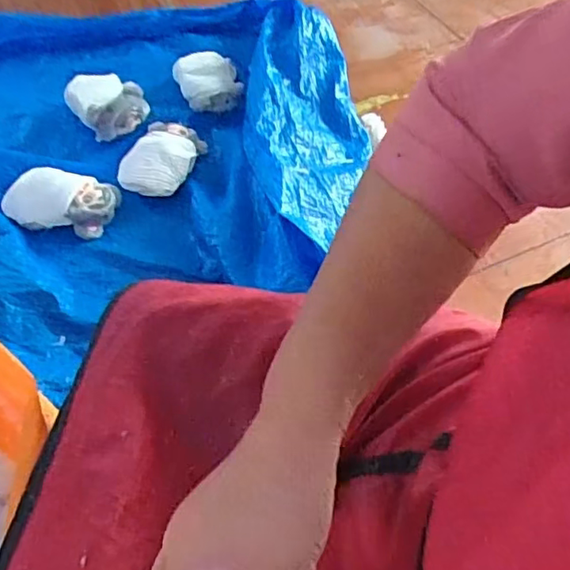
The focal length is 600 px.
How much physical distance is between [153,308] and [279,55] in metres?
0.809

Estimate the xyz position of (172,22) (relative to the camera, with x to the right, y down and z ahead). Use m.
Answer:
(-0.235, -0.550, 1.255)

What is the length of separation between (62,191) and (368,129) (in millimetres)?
581

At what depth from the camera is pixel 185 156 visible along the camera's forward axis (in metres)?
1.042

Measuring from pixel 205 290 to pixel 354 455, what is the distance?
7.23 inches

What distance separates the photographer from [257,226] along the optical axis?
929 millimetres

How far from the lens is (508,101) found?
0.286 m

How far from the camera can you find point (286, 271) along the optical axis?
0.837m

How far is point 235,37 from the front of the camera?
1.270 m

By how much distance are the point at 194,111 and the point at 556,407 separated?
103.3 cm

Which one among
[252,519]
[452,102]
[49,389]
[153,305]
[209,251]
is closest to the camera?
[252,519]

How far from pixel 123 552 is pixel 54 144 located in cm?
85.2

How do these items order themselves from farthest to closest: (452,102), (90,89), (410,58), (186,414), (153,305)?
(410,58), (90,89), (153,305), (186,414), (452,102)

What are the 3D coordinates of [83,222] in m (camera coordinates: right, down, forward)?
(-0.328, -0.103, 0.975)

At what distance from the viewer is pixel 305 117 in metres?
1.113

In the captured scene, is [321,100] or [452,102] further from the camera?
[321,100]

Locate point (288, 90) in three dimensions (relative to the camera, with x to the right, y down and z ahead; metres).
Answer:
(0.007, -0.366, 1.129)

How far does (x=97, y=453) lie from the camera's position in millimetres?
431

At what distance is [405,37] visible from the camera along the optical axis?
4.615 ft

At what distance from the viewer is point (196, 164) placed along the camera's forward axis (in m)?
1.087

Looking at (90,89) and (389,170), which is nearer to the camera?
(389,170)

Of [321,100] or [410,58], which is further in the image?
[410,58]

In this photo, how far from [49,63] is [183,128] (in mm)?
343
